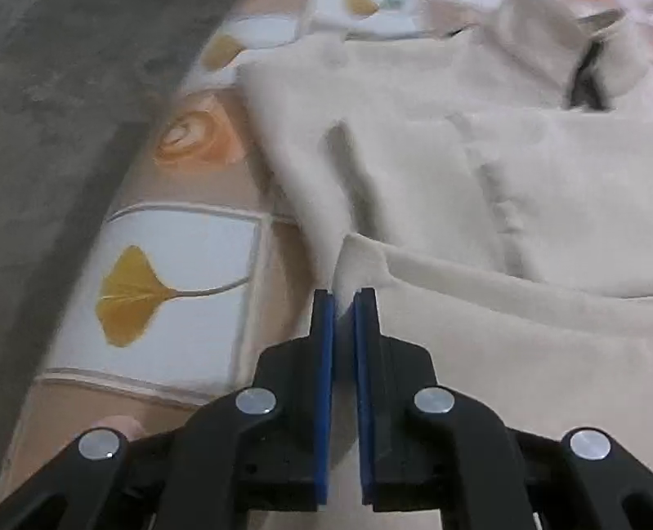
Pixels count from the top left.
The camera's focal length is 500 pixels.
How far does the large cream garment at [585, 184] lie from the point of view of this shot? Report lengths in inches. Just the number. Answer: 10.5
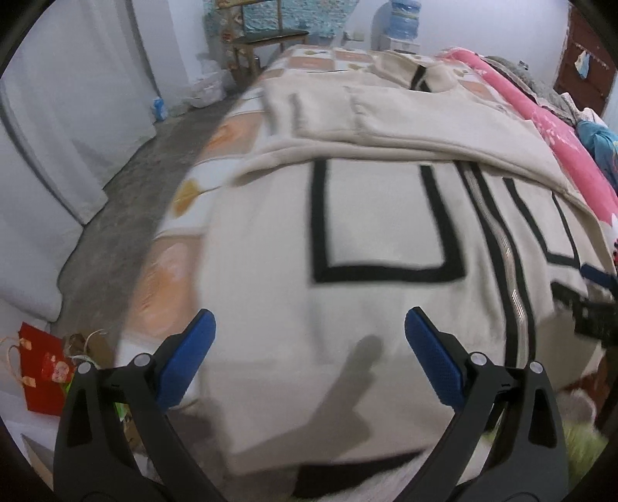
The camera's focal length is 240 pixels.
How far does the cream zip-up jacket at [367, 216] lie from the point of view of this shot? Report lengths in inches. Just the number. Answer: 7.2
